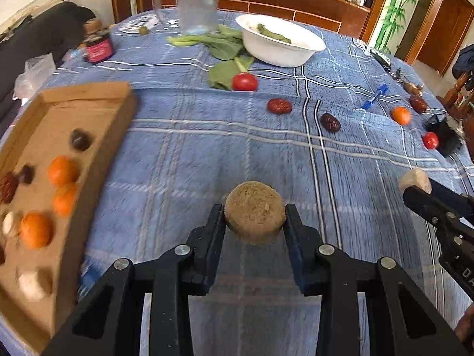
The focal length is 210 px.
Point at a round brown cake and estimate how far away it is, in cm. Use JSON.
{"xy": [254, 210], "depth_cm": 10.3}
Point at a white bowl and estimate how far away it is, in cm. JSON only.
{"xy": [283, 54], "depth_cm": 27.8}
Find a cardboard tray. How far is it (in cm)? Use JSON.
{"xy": [86, 89], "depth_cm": 19.5}
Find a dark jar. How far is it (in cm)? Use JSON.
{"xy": [98, 46], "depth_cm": 26.3}
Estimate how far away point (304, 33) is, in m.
0.33
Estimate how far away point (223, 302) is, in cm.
12.4
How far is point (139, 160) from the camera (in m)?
0.18
